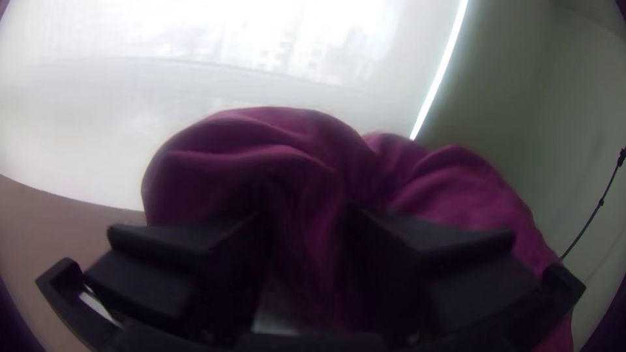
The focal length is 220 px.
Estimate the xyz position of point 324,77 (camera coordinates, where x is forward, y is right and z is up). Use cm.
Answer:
(41.8, 2.1, 13.9)

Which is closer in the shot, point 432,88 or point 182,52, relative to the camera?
point 182,52

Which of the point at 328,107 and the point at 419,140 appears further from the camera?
the point at 419,140

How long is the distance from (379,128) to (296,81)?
23.6cm

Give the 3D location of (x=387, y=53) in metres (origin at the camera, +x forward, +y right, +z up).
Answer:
(0.421, 0.155, 0.202)

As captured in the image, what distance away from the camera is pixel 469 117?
1.402 ft

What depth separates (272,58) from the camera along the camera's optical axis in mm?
376

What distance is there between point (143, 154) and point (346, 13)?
49.6cm

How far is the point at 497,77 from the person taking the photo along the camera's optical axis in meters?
0.352

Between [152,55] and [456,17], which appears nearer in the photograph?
[152,55]

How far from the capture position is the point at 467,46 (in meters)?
0.413

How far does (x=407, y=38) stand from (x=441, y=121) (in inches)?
8.94

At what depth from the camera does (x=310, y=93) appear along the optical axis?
1.408 ft

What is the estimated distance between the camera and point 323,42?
378mm

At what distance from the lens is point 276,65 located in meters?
0.384

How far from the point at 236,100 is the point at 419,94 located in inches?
16.86

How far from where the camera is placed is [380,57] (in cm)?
42.3
